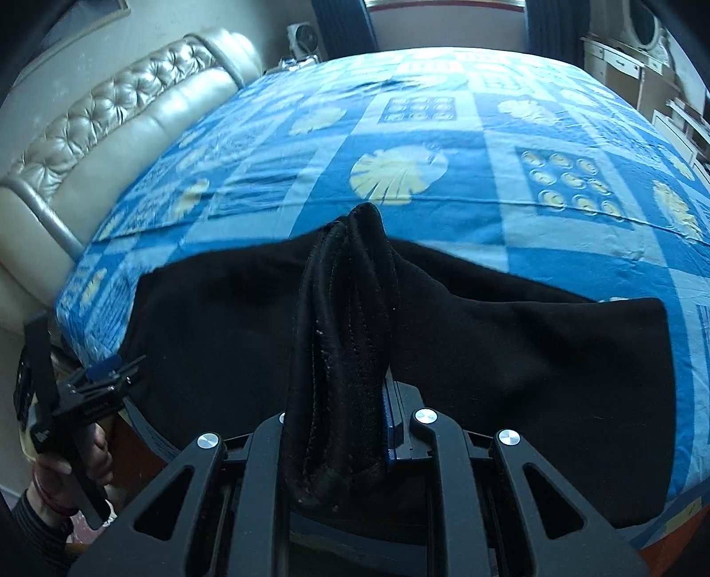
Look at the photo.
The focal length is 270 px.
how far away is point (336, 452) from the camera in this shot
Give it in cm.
7.5 cm

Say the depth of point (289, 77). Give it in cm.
102.9 cm

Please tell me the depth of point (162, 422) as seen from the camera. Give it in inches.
7.2 in

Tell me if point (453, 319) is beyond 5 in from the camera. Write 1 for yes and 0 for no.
1

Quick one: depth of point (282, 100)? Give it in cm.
70.4 cm

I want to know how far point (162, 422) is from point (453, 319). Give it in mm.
264 mm

